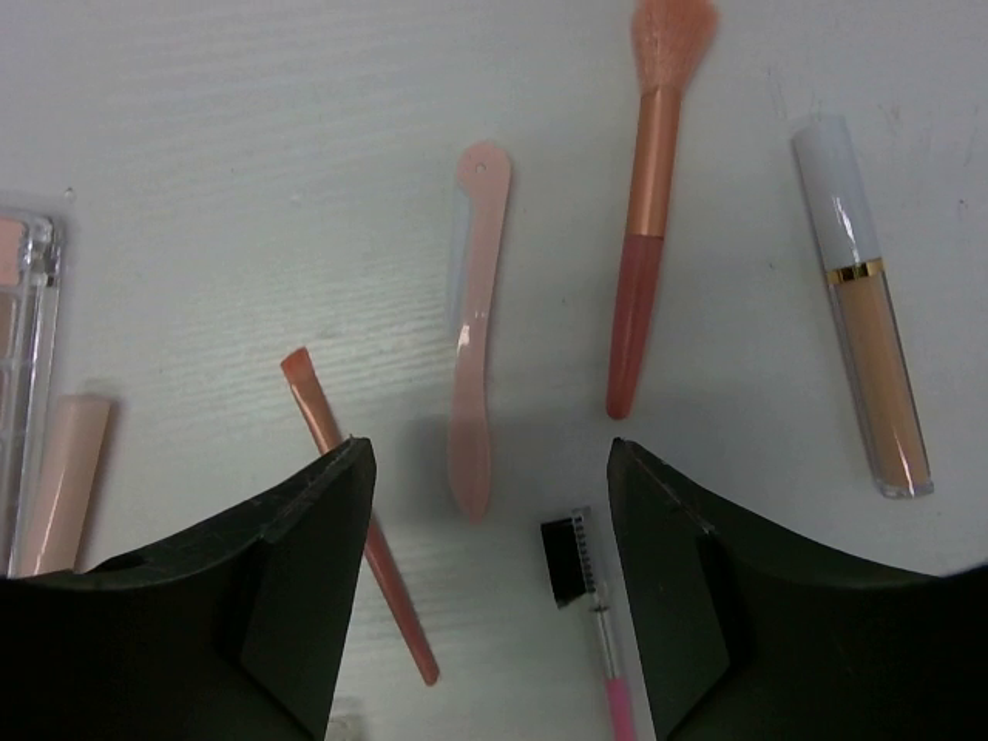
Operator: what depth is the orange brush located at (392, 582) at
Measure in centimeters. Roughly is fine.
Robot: 18cm
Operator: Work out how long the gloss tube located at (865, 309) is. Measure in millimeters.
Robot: 106mm
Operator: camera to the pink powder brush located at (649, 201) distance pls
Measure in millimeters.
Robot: 164mm
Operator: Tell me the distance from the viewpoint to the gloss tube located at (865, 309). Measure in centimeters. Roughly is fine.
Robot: 16cm
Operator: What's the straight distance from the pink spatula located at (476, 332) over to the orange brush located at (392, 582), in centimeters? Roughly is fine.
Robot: 8cm
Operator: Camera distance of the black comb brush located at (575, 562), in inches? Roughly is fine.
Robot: 7in
